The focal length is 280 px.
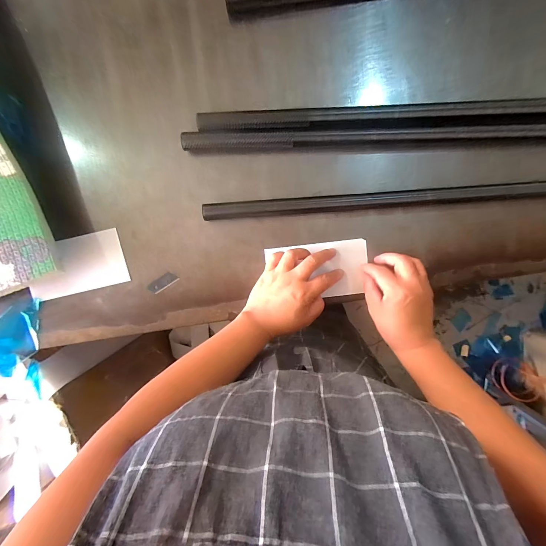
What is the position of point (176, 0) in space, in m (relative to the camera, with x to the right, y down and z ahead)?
(-0.130, -0.366, 0.374)

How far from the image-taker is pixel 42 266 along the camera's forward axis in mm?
366

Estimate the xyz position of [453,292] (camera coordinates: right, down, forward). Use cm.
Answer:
(76.2, 8.2, 117.9)

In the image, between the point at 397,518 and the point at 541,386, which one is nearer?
the point at 397,518

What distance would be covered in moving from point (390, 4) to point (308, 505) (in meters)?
0.554

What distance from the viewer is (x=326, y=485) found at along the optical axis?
15.7cm

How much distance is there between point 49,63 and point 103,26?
0.299ft

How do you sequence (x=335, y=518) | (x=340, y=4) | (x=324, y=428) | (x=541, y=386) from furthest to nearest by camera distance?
(x=541, y=386) > (x=340, y=4) > (x=324, y=428) > (x=335, y=518)

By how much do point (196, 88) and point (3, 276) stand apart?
365 millimetres

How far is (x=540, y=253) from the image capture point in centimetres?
41.1

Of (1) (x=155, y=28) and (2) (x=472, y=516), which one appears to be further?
(1) (x=155, y=28)

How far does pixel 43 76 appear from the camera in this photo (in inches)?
15.29

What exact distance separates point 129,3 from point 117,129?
0.162 meters

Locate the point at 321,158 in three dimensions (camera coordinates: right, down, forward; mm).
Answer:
(68, -160, 390)

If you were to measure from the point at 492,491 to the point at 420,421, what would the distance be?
46 mm

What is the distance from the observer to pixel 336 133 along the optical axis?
37.8 centimetres

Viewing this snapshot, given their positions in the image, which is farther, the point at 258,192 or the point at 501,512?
the point at 258,192

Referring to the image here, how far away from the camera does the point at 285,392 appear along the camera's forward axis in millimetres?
221

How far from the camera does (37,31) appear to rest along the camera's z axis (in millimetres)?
383

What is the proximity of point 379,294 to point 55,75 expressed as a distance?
21.27 inches

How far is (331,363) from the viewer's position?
0.359m

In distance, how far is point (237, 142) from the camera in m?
0.389

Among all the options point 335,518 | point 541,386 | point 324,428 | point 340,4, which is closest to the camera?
point 335,518
